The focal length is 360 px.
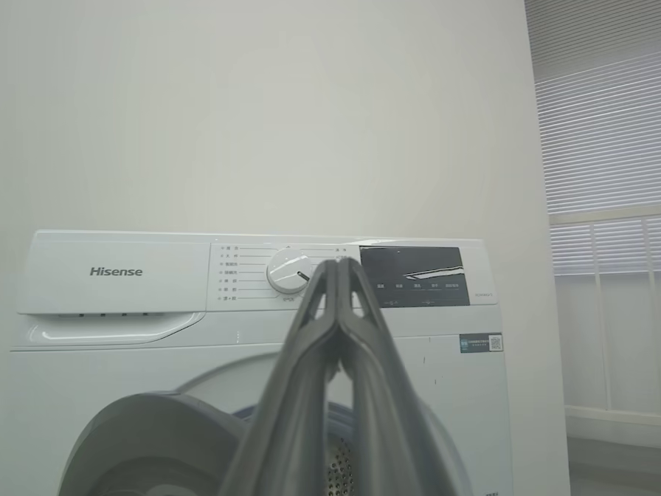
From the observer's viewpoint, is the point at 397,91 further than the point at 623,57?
No

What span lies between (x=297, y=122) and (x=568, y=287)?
4.940 ft

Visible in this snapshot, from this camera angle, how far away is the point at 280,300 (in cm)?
45.3

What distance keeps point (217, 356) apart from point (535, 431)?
3.789 feet

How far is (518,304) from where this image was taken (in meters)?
1.158

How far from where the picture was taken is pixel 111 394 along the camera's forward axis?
1.323 ft

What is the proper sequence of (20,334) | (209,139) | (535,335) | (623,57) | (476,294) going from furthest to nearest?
(623,57) > (535,335) > (209,139) > (476,294) > (20,334)

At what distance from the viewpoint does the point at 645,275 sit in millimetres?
1568

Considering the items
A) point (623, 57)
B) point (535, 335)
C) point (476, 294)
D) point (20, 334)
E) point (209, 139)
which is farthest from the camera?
point (623, 57)

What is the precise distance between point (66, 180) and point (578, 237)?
2048 millimetres

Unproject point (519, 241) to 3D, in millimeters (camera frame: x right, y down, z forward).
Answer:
(628, -21, 1163)

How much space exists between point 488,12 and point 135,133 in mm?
1219

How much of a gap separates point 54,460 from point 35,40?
101.3cm

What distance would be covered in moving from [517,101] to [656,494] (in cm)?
151.4

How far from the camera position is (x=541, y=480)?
1.121m

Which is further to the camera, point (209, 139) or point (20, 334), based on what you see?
point (209, 139)

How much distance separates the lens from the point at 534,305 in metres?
1.175

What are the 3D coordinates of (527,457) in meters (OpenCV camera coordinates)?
(0.629, 0.673, 1.112)

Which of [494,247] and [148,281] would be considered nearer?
[148,281]

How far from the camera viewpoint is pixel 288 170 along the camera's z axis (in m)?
1.004

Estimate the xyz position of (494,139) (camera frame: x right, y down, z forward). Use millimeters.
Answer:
(546, -364, 1169)

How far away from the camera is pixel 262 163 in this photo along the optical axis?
0.992 meters

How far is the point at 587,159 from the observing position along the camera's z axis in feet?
5.679
